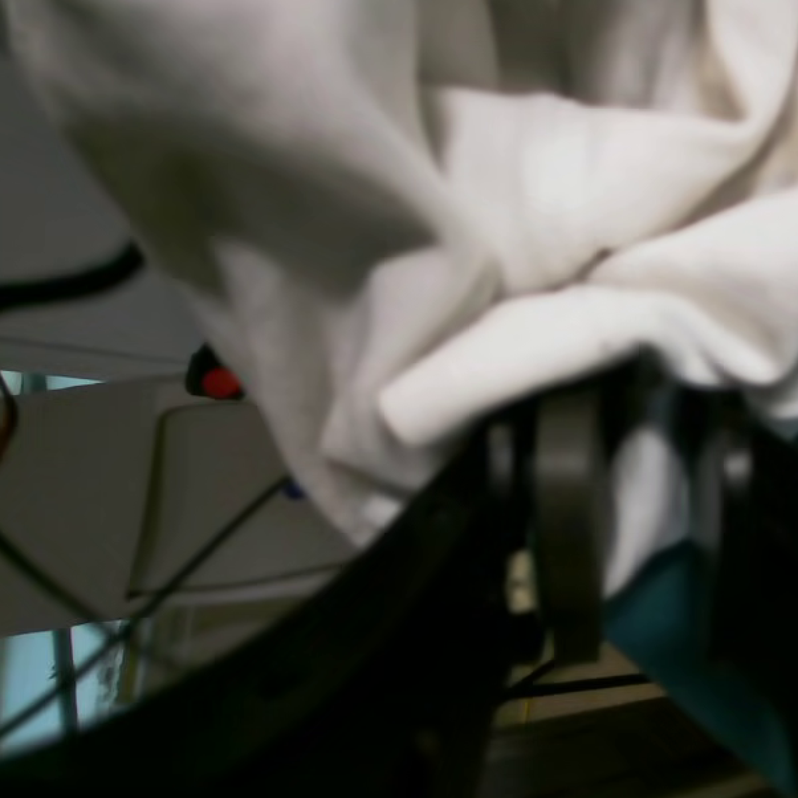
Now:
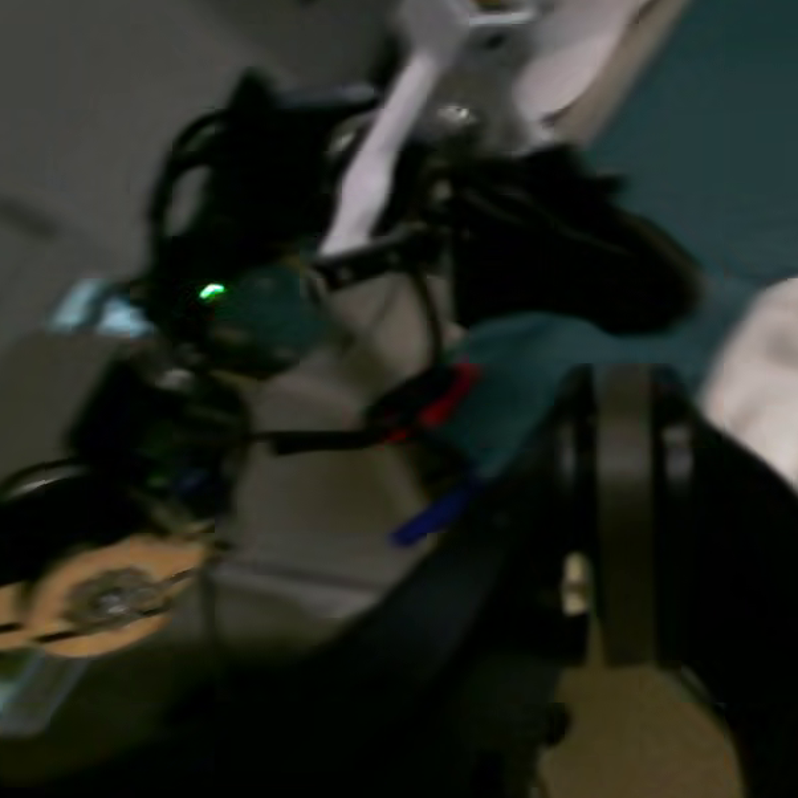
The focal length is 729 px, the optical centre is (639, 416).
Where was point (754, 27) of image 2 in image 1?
out of view
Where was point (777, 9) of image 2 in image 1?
out of view
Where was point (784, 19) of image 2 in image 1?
out of view
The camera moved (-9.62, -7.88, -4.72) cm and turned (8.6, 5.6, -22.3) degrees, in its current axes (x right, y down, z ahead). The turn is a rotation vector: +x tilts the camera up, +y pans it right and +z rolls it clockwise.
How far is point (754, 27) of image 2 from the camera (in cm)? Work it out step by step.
Same point in image 1: out of view, so can't triangulate
Depth by eye ~ 43.4 cm
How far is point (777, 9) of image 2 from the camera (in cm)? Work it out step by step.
Same point in image 1: out of view, so can't triangulate
Depth by eye ~ 42.6 cm
